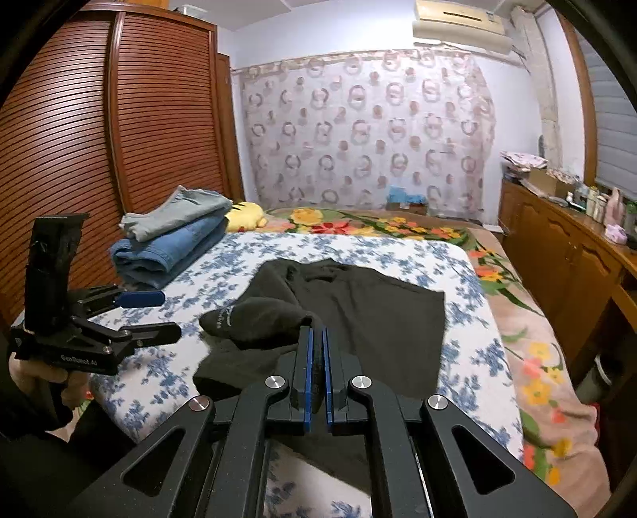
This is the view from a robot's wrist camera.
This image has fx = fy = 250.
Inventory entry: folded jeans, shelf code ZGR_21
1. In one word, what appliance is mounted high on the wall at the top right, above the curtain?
Airconditioner
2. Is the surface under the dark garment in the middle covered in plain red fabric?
No, it's white with a blue pattern.
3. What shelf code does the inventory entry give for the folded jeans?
The shelf code for the folded jeans is ZGR_21.
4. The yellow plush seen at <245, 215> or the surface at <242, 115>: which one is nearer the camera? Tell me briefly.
Pretty sure it's the yellow plush seen at <245, 215>.
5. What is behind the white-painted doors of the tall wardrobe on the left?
The wardrobe doors on the left are brown slatted wood, not painted white, and they are closed.
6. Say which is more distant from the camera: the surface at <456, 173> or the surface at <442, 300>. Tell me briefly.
It would be the surface at <456, 173>.
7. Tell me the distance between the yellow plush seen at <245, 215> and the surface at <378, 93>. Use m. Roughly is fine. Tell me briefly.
Roughly 1.5 meters.
